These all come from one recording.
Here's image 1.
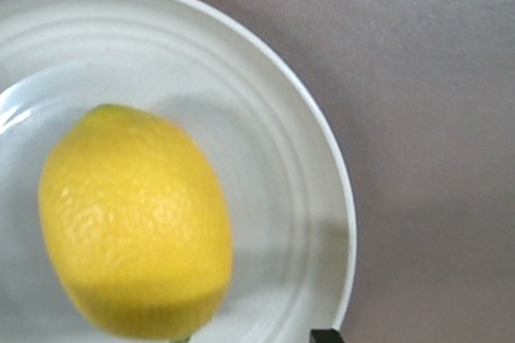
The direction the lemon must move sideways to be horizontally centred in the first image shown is right.
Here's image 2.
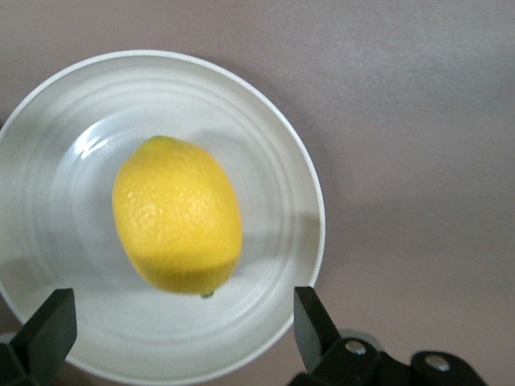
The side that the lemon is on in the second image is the left.
